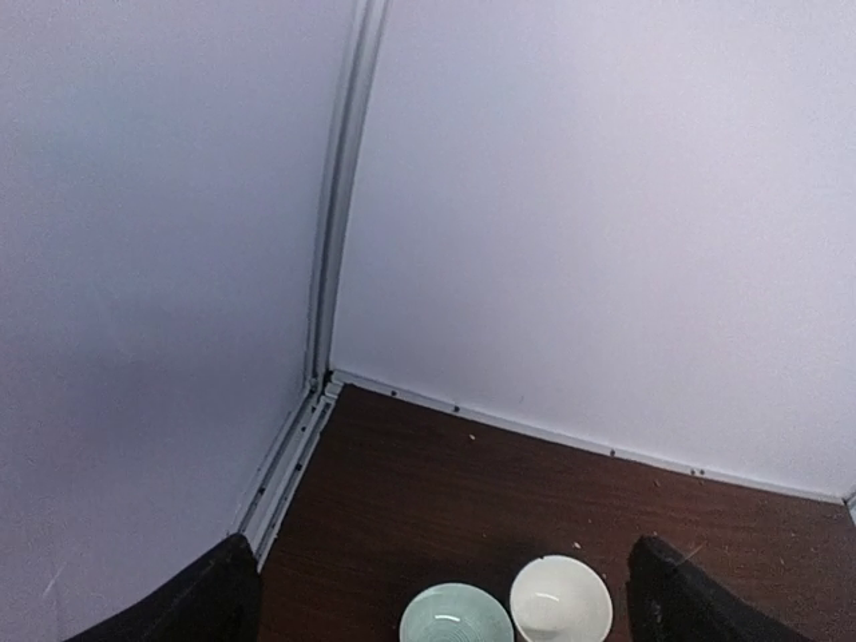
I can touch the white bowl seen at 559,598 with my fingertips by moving 12.9 cm right, 35.6 cm down and 20.9 cm forward.
